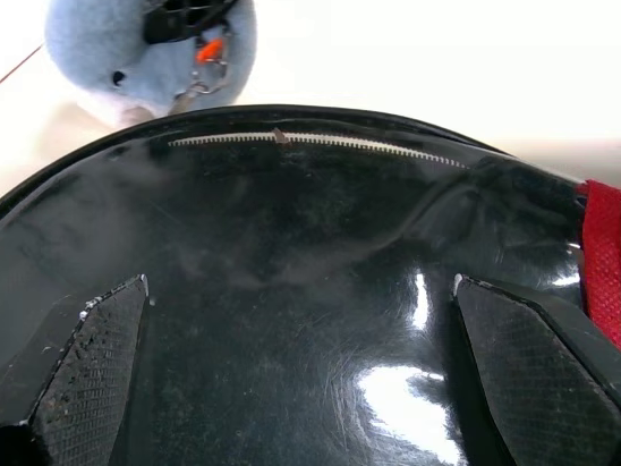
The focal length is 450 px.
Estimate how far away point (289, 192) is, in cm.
12.7
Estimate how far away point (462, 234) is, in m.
0.114
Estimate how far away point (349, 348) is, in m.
0.098
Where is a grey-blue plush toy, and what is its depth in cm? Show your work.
Pixel: (130, 82)
Edges: (50, 54), (254, 54)
Apparent span = 254 − 50 = 204 px
True span ≈ 7.8 cm
Depth = focal length × true span / apparent span = 450 × 7.8 / 204 = 17.2 cm
